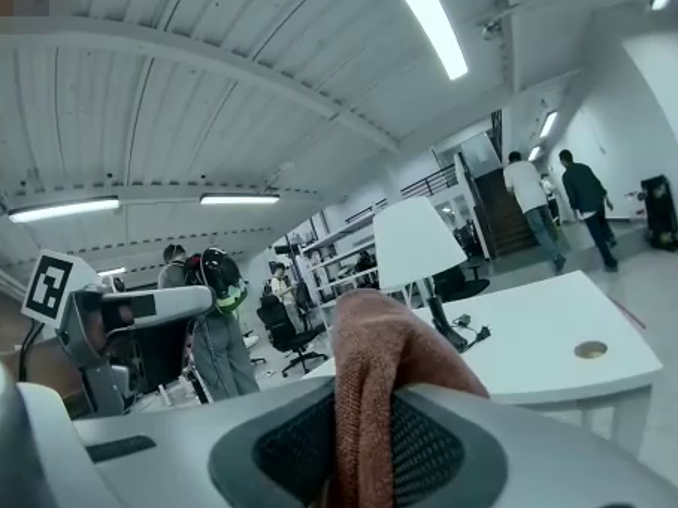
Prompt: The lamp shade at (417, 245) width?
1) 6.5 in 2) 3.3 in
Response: 1)

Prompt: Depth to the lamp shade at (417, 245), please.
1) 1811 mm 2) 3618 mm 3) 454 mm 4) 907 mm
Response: 3)

